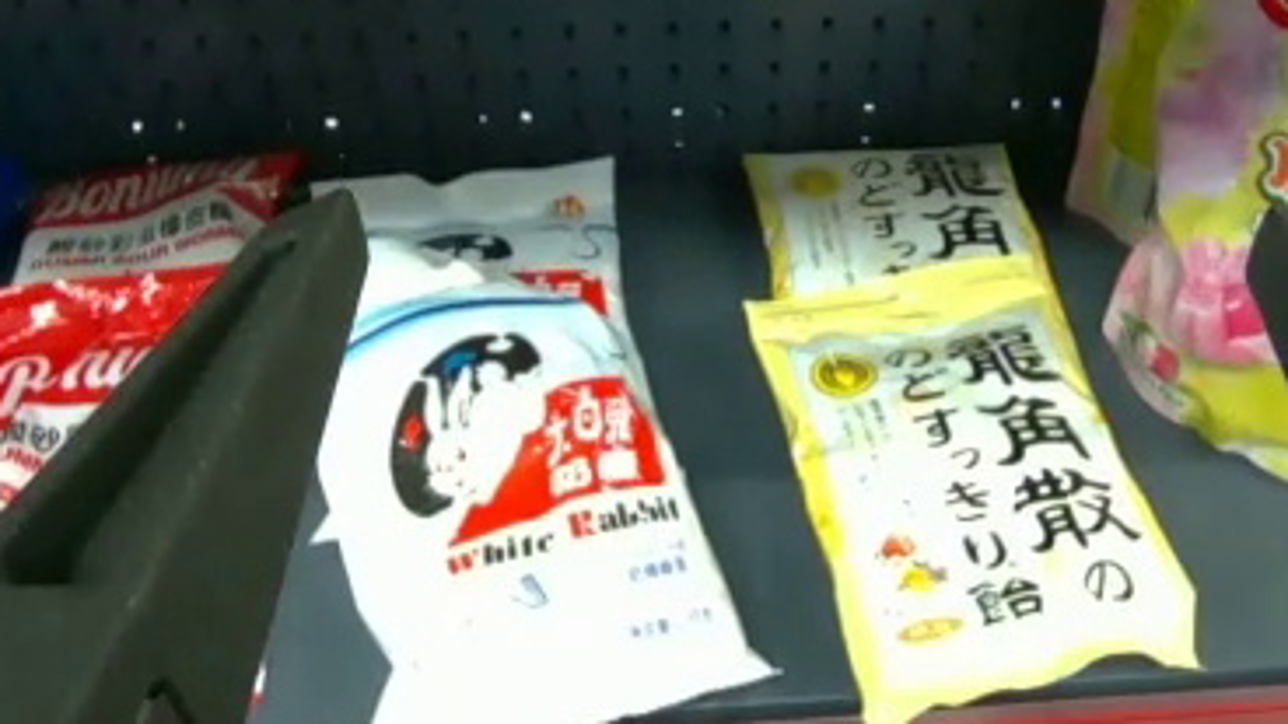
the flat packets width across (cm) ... 10.8
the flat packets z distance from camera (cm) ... 39.1
